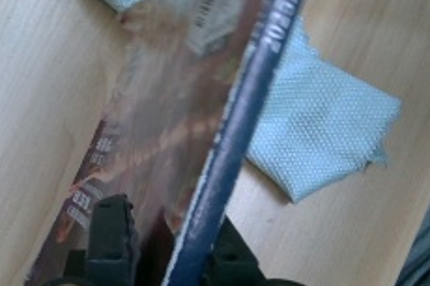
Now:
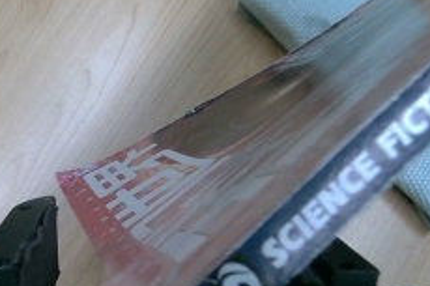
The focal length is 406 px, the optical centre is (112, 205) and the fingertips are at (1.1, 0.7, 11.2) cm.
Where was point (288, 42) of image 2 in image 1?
[131, 19]
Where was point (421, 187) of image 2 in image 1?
[274, 165]
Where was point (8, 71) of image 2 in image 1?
out of view
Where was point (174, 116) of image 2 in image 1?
[31, 124]
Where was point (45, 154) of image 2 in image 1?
out of view
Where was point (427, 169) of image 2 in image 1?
[279, 146]
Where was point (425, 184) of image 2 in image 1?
[277, 161]
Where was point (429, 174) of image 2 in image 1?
[280, 151]
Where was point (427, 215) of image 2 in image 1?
[282, 190]
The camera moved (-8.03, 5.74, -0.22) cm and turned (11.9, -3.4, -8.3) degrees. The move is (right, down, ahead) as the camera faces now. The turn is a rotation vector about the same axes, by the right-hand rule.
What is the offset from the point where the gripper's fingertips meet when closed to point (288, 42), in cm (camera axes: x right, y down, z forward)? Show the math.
Match in image 1: (131, 19)
Lens distortion: small
Without the rotation = (131, 19) rotated by (-11.9, 3.4, 8.3) degrees = (172, 118)
Shift in x = 172 - 288 = -116 px
Pixels from centre = 172 - 112 = 60 px
Depth = (focal length × move right - pixels from centre × move ahead) / shift = (406 × (-8.03) - 60 × (-0.22)) / (-116) = (-3260.18 - (-13.2)) / (-116) = -3246.98 / (-116) = 28.0 cm
Right of the camera ≈ 12.3 cm
Down from the camera ≈ -11.4 cm
From the fingertips = (right, down, depth) - fingertips = (12.3, -11.4, 28.0) - (1.1, 0.7, 11.2) = (11.2, -12.1, 16.8) cm
Between the fingers? no
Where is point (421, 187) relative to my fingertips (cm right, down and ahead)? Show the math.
Match in image 1: (274, 165)
Lens distortion: small
Without the rotation = (274, 165) rotated by (-11.9, 3.4, 8.3) degrees = (302, 276)
Shift in x = 302 - 421 = -119 px
Pixels from centre = 302 - 112 = 190 px
Depth = (focal length × move right - pixels from centre × move ahead) / shift = (406 × (-8.03) - 190 × (-0.22)) / (-119) = (-3260.18 - (-41.8)) / (-119) = -3218.38 / (-119) = 27.0 cm
Right of the camera ≈ 20.8 cm
Down from the camera ≈ -1.2 cm
From the fingertips = (right, down, depth) - fingertips = (20.8, -1.2, 27.0) - (1.1, 0.7, 11.2) = (19.7, -1.9, 15.8) cm
Between the fingers? no
